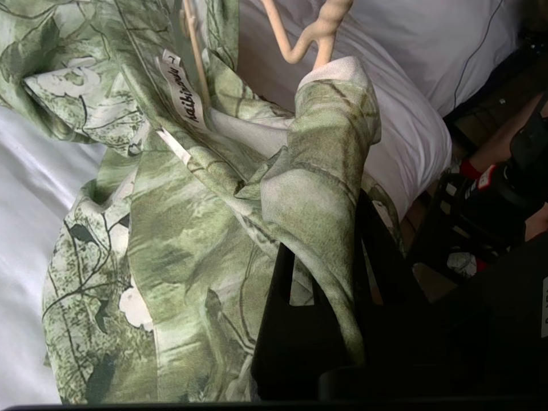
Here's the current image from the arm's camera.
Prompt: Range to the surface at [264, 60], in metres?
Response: 0.489 metres.

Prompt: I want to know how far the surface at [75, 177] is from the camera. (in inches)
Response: That's 12.6 inches.

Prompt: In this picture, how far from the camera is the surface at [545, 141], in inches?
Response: The depth is 15.2 inches.

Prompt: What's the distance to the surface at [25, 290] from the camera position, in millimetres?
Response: Roughly 267 millimetres from the viewpoint.

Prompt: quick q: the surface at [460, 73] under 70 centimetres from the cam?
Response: no

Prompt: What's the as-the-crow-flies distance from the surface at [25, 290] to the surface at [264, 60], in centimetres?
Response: Estimated: 37.3 centimetres.

